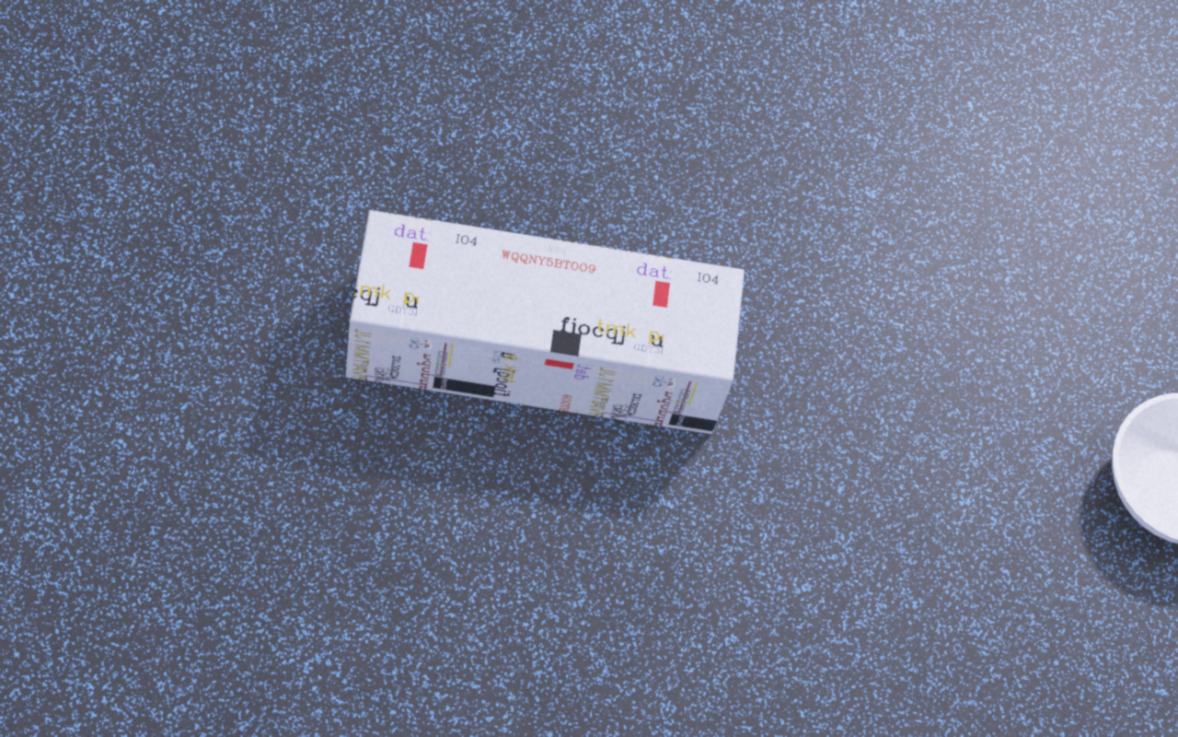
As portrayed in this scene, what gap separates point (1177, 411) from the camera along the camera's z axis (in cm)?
141.6

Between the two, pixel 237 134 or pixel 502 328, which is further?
pixel 237 134

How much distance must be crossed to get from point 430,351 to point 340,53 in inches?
8.66

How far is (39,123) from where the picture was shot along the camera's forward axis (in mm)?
1433

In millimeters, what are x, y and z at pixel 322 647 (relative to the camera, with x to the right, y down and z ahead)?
(-137, 143, 1325)

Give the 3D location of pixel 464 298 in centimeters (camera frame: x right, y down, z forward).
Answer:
(-6.5, -3.6, 133.9)

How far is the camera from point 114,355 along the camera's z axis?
1.38m

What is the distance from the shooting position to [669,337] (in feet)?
4.41

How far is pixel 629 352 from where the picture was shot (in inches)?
52.63

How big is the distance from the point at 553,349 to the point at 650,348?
1.98 inches

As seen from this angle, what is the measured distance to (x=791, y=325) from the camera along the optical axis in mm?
1435

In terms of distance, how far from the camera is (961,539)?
4.567ft

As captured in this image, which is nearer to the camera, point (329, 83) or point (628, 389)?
point (628, 389)

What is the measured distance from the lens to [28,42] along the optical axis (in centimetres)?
145.4

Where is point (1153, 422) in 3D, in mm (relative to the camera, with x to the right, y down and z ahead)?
(309, 30, 1417)

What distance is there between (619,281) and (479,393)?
102 millimetres

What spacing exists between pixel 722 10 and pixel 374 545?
394mm

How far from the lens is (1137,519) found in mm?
1382

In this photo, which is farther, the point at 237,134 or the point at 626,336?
the point at 237,134

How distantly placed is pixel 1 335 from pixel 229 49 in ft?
0.71

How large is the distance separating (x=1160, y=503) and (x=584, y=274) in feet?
1.12
